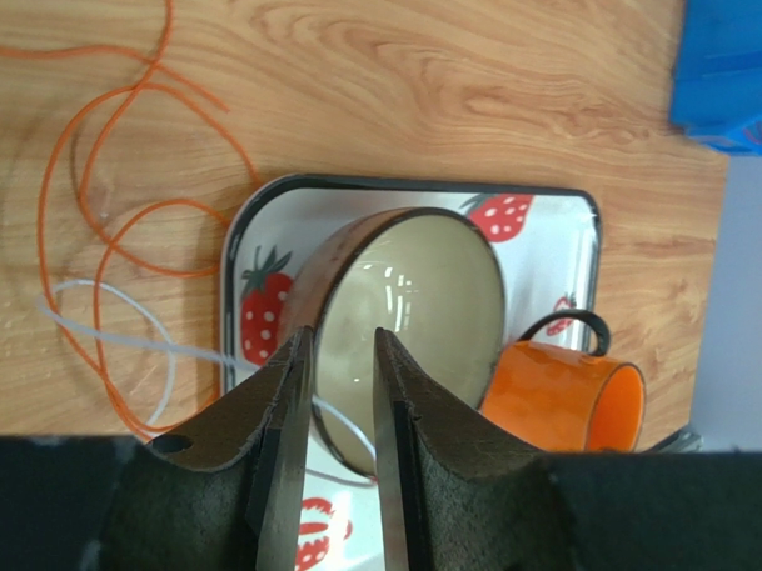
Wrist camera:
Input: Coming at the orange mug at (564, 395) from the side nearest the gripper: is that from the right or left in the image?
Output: left
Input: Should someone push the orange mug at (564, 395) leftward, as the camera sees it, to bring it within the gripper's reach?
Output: yes
